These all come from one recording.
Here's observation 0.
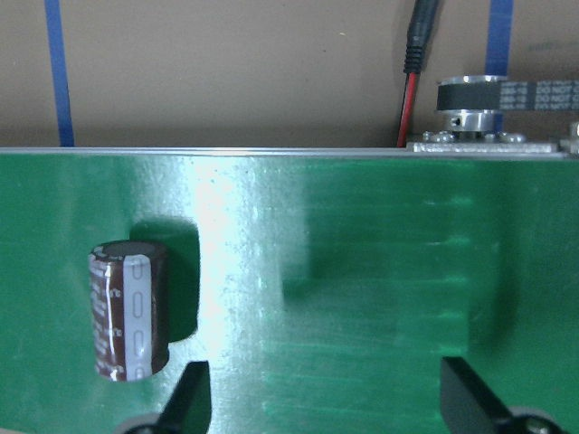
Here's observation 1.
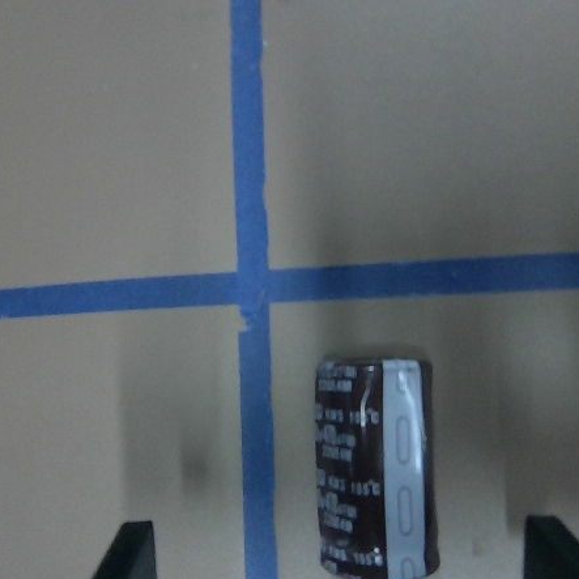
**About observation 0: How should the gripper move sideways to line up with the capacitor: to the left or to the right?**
Left

